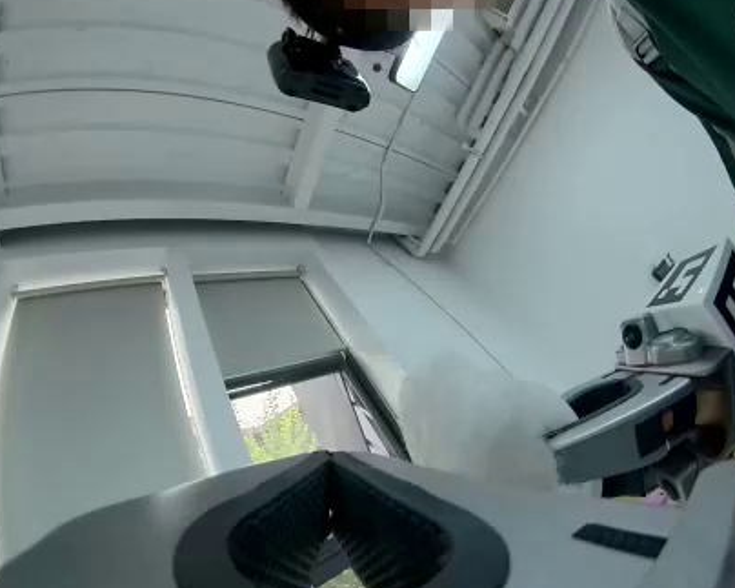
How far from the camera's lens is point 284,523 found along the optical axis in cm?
6.7

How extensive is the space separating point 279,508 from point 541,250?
2368 millimetres

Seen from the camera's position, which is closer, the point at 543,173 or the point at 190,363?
the point at 190,363

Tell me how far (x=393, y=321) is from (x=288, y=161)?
112.0 cm

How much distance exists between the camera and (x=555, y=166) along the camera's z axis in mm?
1846

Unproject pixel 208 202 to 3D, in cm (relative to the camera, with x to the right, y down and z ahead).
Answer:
(-78.5, -47.9, 122.0)

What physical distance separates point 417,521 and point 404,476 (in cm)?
2.2

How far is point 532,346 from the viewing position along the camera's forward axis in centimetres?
200.7

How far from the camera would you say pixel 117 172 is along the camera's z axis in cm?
96.5

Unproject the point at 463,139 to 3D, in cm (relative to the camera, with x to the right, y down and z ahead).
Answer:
(83.0, -131.1, 219.2)

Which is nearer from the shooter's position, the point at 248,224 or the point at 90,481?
the point at 90,481

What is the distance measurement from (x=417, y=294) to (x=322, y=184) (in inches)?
37.77

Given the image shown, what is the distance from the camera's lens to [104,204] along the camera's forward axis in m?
0.877

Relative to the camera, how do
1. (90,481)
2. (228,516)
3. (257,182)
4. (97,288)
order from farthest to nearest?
1. (257,182)
2. (97,288)
3. (90,481)
4. (228,516)

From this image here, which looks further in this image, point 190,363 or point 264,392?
point 264,392

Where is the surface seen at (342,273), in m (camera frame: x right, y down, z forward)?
(-0.142, -0.119, 1.605)

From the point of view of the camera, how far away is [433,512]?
2.42 inches

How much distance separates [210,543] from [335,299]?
147.8 cm

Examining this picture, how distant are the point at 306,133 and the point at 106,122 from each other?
1.007 m

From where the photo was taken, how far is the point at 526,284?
205.4 cm

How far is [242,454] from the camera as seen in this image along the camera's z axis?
62.2 centimetres

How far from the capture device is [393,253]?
2185 millimetres

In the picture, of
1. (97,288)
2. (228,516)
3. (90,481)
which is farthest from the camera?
(97,288)
